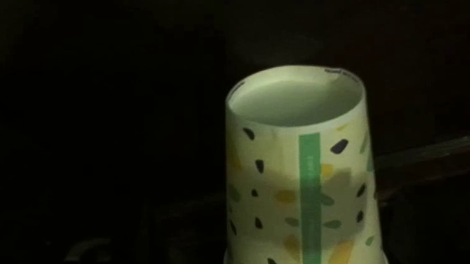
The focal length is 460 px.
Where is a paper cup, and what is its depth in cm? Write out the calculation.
Pixel: (305, 261)
Edge pixels: (227, 190), (375, 186)
Size in the image = √((375 − 227)² + (190 − 186)²) = 148 px
True size ≈ 6.9 cm
Distance from the camera = focal length × true size / size in the image = 460 × 6.9 / 148 = 21.4 cm
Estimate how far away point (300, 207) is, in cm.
20.4
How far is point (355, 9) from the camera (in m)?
0.21
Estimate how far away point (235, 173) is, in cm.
21.7
